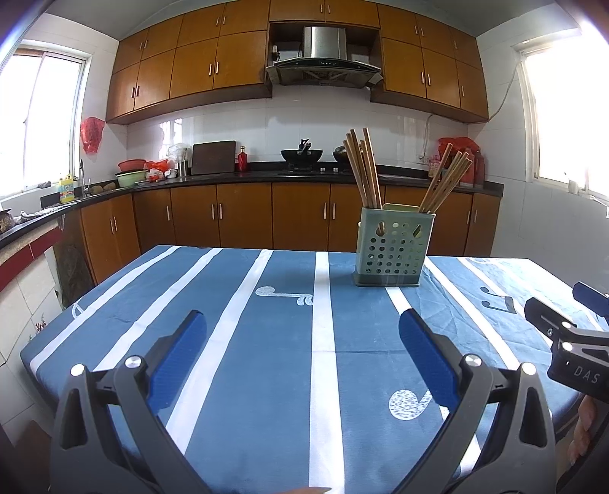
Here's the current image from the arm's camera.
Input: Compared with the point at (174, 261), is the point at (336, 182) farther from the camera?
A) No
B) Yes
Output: B
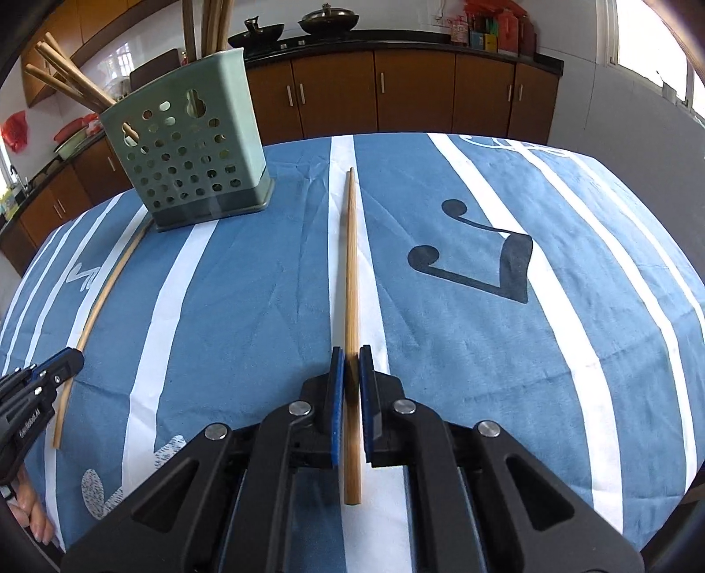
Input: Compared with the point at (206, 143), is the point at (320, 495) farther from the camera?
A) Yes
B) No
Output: B
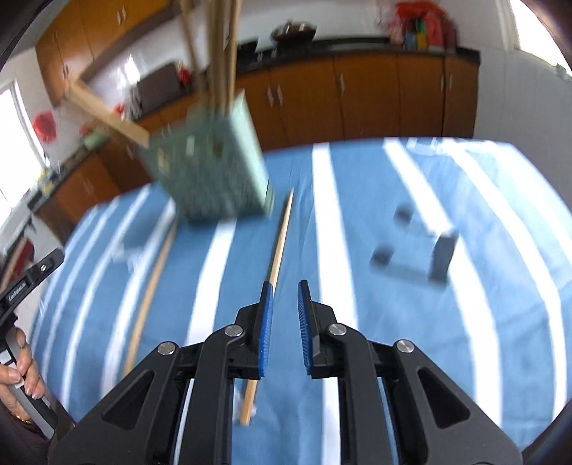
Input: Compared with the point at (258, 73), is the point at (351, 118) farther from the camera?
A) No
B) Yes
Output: B
